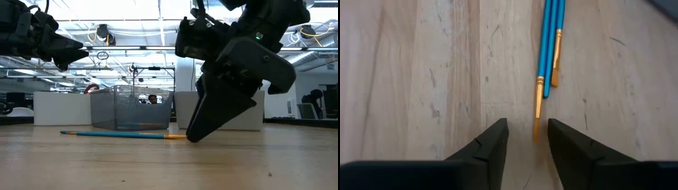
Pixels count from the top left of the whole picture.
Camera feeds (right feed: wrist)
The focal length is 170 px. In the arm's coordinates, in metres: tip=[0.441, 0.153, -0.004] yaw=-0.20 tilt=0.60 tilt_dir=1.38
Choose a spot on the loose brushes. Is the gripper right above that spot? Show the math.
Loose brushes: at (547, 63)
Where the gripper would land: (525, 125)
Gap right in the image: about 0.013 m
Gap up in the image: about 0.037 m
Image right, in the arm's axes = (cos(yaw), sin(yaw)) = (cos(-0.20), sin(-0.20)) = (0.980, -0.199)
Image up, in the arm's axes = (-sin(yaw), cos(yaw)) = (0.199, 0.980)
Move = gap right * image right + gap up * image up = 0.013 * (0.980, -0.199) + 0.037 * (0.199, 0.980) = (0.020, 0.034) m
Target = tip + move = (0.441, 0.153) + (0.020, 0.034) = (0.461, 0.187) m
Distance to move = sqrt(0.020^2 + 0.034^2) = 0.039 m
Lined up (within 0.02 m)? 0.039 >= 0.02, so no
